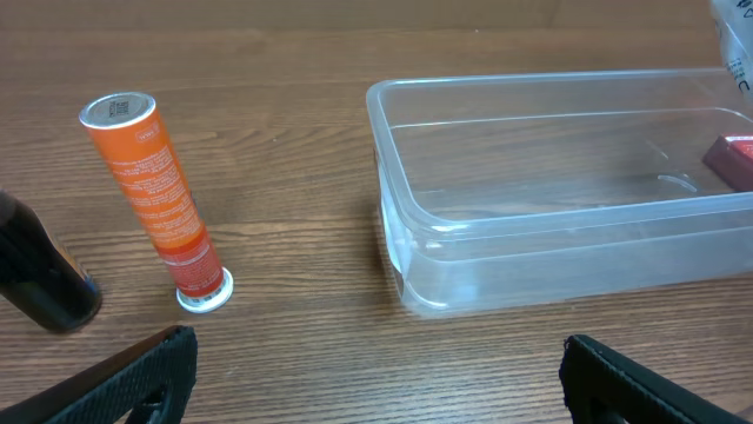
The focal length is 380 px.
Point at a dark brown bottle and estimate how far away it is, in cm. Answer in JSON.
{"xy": [48, 286], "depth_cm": 20.1}
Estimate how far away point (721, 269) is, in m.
0.264
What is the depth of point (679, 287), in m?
0.269
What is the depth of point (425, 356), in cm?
22.7
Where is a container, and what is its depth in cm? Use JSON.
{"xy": [555, 199], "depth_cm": 32.5}
